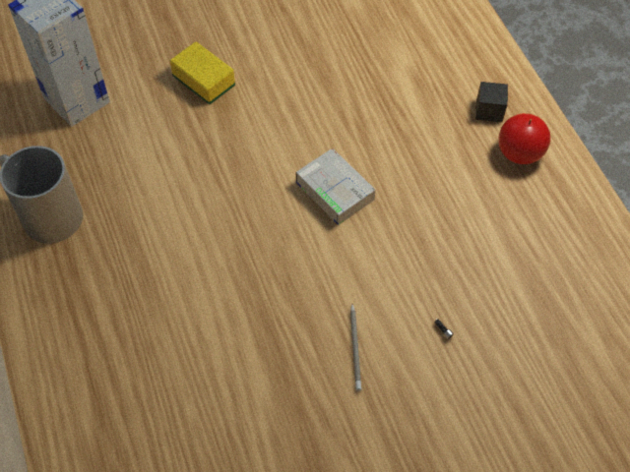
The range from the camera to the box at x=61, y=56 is 1.2 metres.
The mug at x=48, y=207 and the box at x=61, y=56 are 0.2 metres apart.
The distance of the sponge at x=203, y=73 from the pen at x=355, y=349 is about 0.5 metres.
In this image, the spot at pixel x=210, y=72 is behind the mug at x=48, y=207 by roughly 0.2 metres.
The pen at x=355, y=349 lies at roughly 1.2 metres from the camera.
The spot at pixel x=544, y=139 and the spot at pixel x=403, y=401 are 0.4 metres apart.
